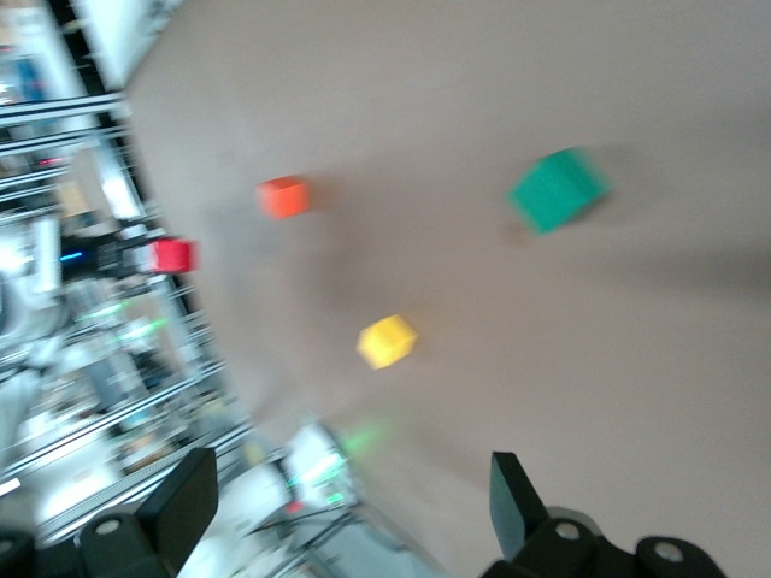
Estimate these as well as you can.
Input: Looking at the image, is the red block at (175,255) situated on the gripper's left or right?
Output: Left
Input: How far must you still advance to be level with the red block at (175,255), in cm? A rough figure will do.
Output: 34cm
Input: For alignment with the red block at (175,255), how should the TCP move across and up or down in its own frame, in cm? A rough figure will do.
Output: 21cm to the left, then 6cm up
